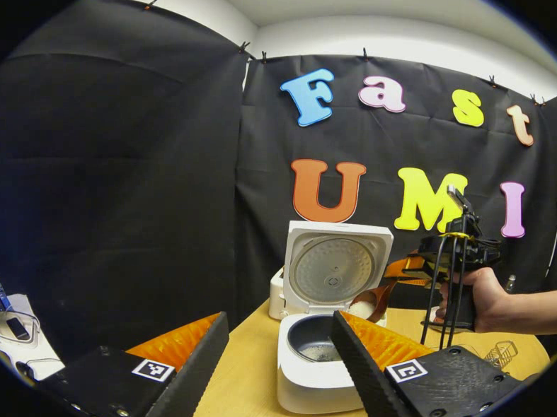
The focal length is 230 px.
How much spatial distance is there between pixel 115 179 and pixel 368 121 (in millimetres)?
1010

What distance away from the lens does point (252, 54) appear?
100.3 centimetres

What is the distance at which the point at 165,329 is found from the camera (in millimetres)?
702

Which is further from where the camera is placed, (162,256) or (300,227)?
(162,256)

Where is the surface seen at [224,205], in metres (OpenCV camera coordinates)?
(-0.232, -0.017, 0.939)

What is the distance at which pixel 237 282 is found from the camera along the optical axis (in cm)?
101.1

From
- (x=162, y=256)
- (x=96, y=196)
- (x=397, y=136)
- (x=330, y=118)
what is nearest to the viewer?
(x=96, y=196)

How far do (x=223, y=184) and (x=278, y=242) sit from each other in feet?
1.204

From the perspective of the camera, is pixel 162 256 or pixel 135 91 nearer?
pixel 135 91

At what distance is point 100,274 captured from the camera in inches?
21.08

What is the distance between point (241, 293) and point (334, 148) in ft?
2.880

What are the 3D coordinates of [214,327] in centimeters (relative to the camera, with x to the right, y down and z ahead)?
(-4.0, 8.0, 11.3)

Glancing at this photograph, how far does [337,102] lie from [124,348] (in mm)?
1486

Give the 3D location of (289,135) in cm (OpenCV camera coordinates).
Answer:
(4.5, -37.7, 97.3)

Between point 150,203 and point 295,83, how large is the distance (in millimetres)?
898

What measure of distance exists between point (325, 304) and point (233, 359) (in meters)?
0.283

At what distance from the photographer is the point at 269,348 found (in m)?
0.482

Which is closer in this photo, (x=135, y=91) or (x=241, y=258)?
(x=135, y=91)

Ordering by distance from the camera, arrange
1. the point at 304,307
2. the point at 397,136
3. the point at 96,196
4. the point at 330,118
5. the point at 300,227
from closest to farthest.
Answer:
the point at 300,227
the point at 304,307
the point at 96,196
the point at 397,136
the point at 330,118

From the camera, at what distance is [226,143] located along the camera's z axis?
3.022ft

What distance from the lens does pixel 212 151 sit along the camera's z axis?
86.9 cm

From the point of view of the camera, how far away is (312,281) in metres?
0.473

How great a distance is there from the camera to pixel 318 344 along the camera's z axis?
45.3 cm
